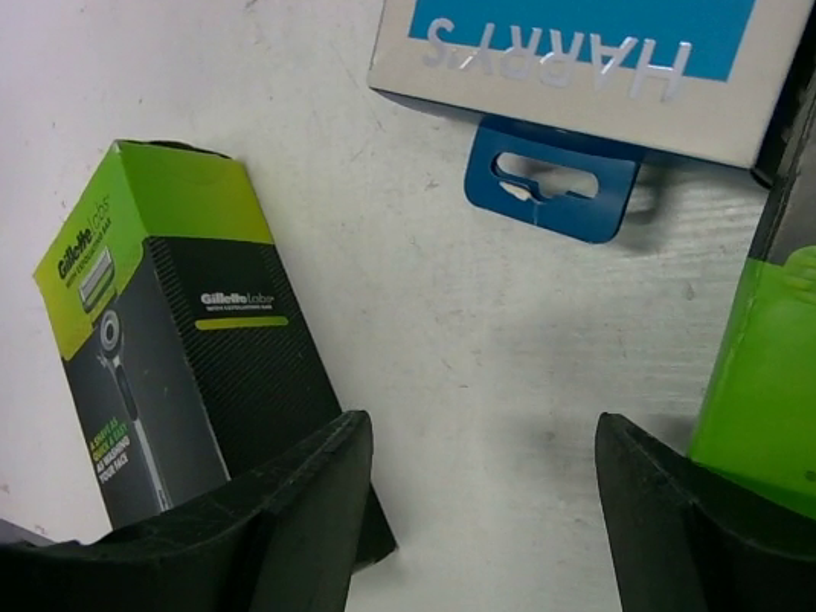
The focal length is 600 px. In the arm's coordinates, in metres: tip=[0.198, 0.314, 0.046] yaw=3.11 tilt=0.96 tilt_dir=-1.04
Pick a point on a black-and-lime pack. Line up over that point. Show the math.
Black-and-lime pack: at (199, 379)
Where the gripper would land: (560, 393)
Error right in the picture ≈ -0.108 m
Error up in the picture ≈ 0.001 m
Picture right, in the arm's axes = (cos(yaw), sin(yaw)) = (cos(3.11), sin(3.11)) = (-1.000, 0.032)
Picture up, in the arm's axes = (-sin(yaw), cos(yaw)) = (-0.032, -1.000)
Move = error right · picture right + error up · picture up = -0.108 · (-1.000, 0.032) + 0.001 · (-0.032, -1.000) = (0.108, -0.004) m
Target = tip + move = (0.198, 0.314) + (0.108, -0.004) = (0.306, 0.310) m
Length of the move = √(0.108² + (-0.004)²) = 0.108 m
Lined up before moving (within 0.02 m)? 0.108 ≥ 0.02, so no
